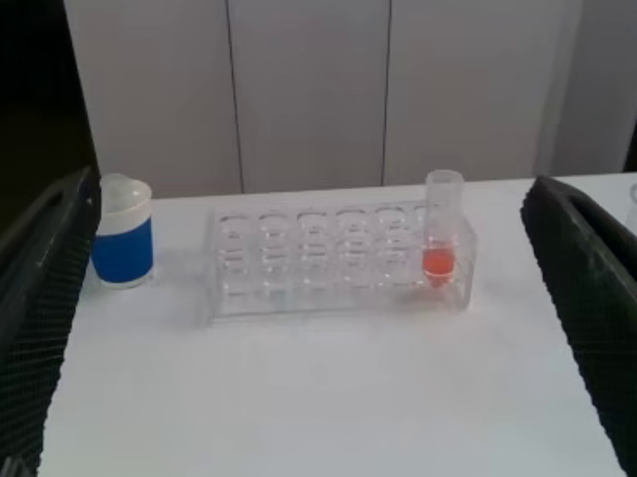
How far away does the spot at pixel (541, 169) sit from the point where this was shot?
around 52.0 in
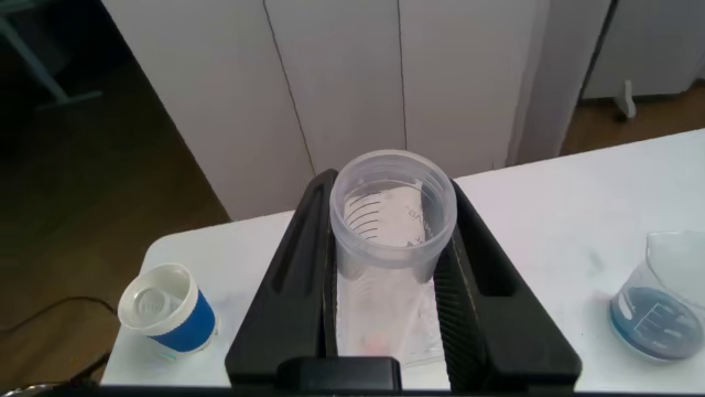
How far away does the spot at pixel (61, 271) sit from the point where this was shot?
around 63.1 in
